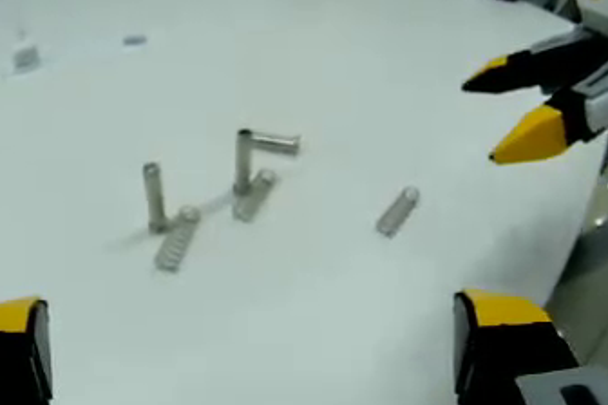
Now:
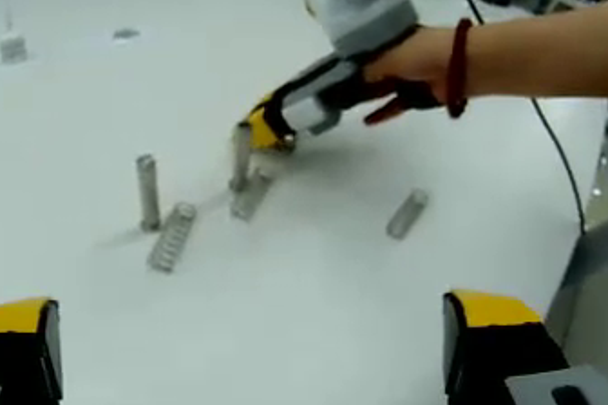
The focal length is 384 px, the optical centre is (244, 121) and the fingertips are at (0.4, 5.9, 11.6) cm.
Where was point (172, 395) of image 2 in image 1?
[174, 386]
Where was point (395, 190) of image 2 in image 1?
[391, 190]
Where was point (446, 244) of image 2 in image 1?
[438, 241]
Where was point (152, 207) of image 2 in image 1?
[158, 210]
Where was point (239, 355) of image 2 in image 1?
[238, 349]
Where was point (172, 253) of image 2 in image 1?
[177, 254]
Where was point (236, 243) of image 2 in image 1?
[238, 243]
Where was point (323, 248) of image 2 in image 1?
[321, 247]
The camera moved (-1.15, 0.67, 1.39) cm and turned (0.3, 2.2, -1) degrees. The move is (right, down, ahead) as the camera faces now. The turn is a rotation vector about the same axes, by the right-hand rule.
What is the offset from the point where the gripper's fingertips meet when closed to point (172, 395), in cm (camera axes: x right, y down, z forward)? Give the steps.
In image 1: (174, 386)
Lens distortion: too large to triangulate
Estimated depth ≈ 15.8 cm
Right of the camera ≈ -3.7 cm
Down from the camera ≈ 14.1 cm
From the fingertips = (right, down, depth) - fingertips = (-3.7, 14.1, 15.8) - (0.4, 5.9, 11.6) = (-4.1, 8.2, 4.2) cm
Between the fingers? no
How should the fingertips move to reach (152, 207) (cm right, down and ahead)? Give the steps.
In image 1: (158, 210)
Lens distortion: too large to triangulate
Estimated depth ≈ 24.2 cm
Right of the camera ≈ -6.0 cm
Down from the camera ≈ 5.6 cm
From the fingertips = (right, down, depth) - fingertips = (-6.0, 5.6, 24.2) - (0.4, 5.9, 11.6) = (-6.4, -0.3, 12.6) cm
Between the fingers? no
